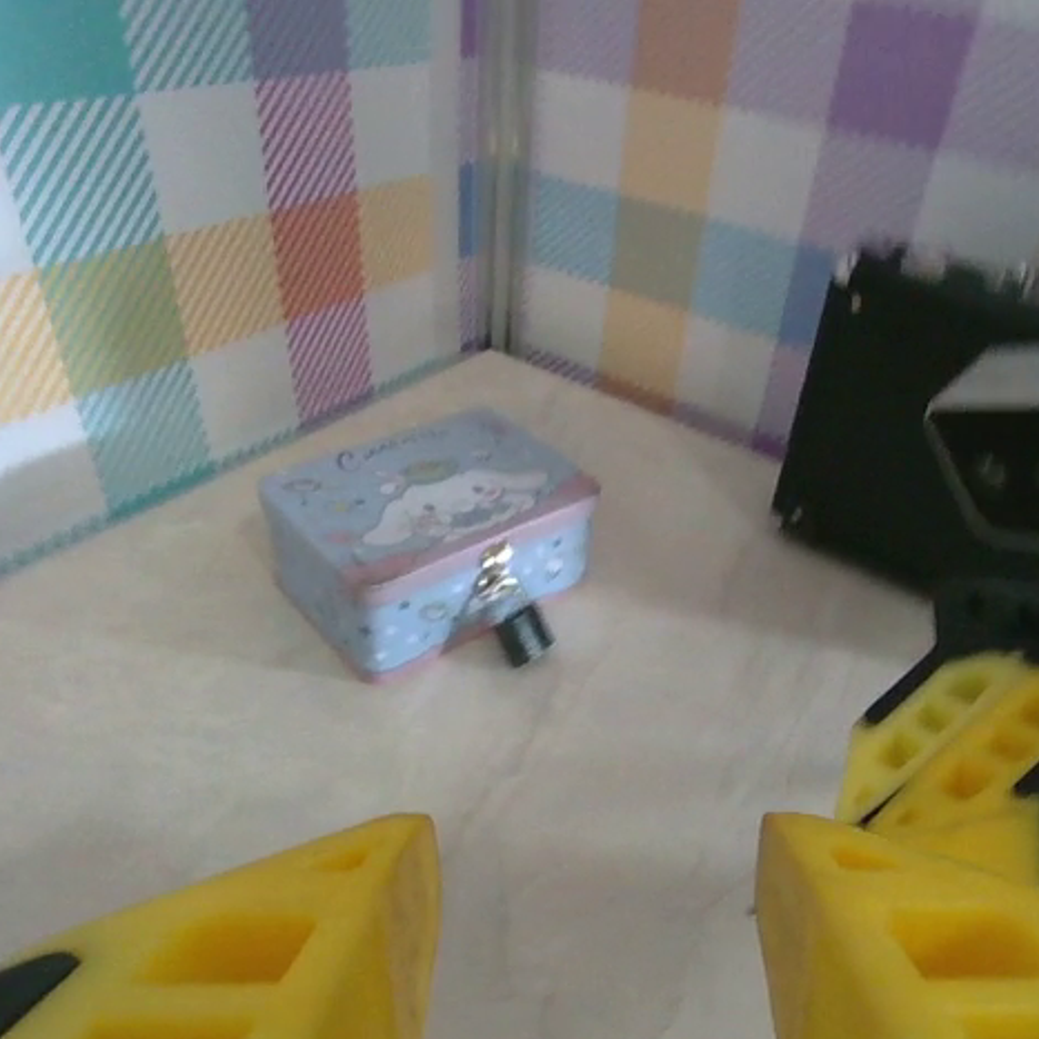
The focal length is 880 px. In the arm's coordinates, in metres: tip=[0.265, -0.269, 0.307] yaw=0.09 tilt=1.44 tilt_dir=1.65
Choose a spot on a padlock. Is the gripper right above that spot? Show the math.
Padlock: at (521, 632)
Going straight down, the gripper lands: below the image
Offset right in the image ≈ -0.023 m
Offset up in the image ≈ 0.334 m
Image right, in the arm's axes = (cos(yaw), sin(yaw)) = (cos(0.09), sin(0.09)) = (0.996, 0.090)
Image up, in the arm's axes = (-sin(yaw), cos(yaw)) = (-0.090, 0.996)
Move = offset right × image right + offset up × image up = -0.023 × (0.996, 0.090) + 0.334 × (-0.090, 0.996) = (-0.053, 0.331) m
Target = tip + move = (0.265, -0.269) + (-0.053, 0.331) = (0.212, 0.062) m
Distance to move = √((-0.053)² + 0.331²) = 0.335 m
Lined up (within 0.02 m)? 0.335 ≥ 0.02, so no
